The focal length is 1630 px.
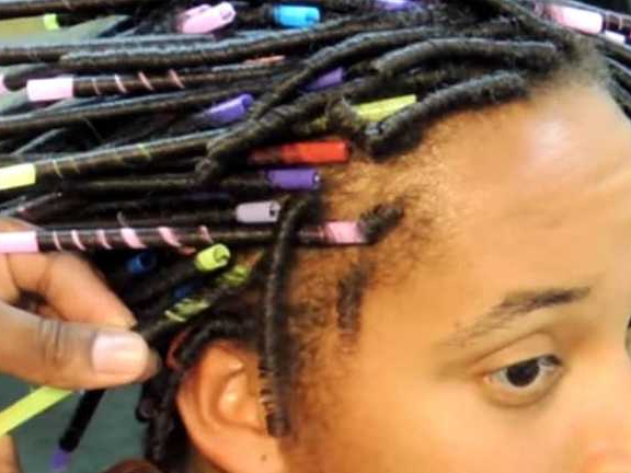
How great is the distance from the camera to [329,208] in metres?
0.94

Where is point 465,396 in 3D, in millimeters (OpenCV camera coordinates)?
(88, 94, 960)

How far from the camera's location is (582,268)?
95cm

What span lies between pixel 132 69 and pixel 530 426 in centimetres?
32

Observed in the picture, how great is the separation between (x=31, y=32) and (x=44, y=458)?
3.15 feet

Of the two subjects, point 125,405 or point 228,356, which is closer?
point 228,356

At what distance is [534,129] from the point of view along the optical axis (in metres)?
0.96

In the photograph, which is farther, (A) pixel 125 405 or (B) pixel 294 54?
(A) pixel 125 405

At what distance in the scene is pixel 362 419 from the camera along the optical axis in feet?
3.18

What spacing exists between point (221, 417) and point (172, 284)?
0.32 feet

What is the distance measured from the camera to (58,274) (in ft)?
3.20

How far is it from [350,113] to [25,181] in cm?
19

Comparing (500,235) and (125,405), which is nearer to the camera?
(500,235)

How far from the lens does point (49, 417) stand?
2367 millimetres

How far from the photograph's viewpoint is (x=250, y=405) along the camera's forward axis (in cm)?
101

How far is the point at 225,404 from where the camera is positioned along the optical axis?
101 centimetres

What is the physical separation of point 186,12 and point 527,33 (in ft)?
0.68

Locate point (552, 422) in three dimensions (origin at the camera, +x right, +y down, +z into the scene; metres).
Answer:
(0.14, 0.11, 0.97)

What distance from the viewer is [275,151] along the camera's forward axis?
0.94m

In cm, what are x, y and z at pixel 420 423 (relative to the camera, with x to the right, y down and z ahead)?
(6, 11, 96)

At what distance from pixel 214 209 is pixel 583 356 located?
23 centimetres
